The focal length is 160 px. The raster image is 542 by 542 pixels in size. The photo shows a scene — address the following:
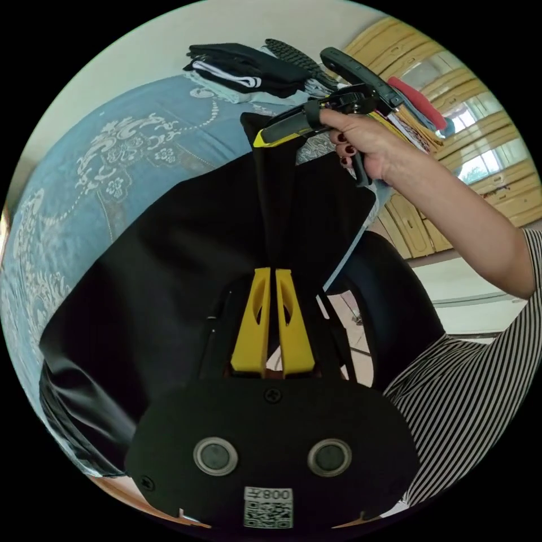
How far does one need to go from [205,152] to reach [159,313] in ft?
1.208

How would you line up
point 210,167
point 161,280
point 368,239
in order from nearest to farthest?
point 161,280 → point 210,167 → point 368,239

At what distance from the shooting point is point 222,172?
0.942 ft

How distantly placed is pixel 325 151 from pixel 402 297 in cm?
53.8

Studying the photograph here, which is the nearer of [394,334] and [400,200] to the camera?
[394,334]

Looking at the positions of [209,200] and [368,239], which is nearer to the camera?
[209,200]

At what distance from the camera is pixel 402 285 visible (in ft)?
1.158

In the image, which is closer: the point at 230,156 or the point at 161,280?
the point at 161,280

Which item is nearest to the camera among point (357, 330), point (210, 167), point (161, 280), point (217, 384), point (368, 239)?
point (217, 384)

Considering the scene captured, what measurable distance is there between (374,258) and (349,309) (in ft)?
3.230

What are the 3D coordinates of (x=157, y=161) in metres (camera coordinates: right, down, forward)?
(-0.269, -0.267, 0.247)

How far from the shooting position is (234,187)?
28.8 cm

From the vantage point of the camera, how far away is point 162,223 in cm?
23.2

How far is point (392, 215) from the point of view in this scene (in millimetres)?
1509

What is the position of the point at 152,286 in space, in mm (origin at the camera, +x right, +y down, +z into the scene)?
(-198, 16, 214)

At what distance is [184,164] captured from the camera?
10.65 inches

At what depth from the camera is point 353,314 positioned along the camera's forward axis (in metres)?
1.268

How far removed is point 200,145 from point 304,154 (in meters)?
0.301

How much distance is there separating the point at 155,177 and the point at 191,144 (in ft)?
0.432

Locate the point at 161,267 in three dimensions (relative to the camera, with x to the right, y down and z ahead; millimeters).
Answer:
(-178, -14, 215)

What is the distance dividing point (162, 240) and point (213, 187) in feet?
0.469

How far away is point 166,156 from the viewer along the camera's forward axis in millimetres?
256

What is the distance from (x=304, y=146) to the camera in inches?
15.95
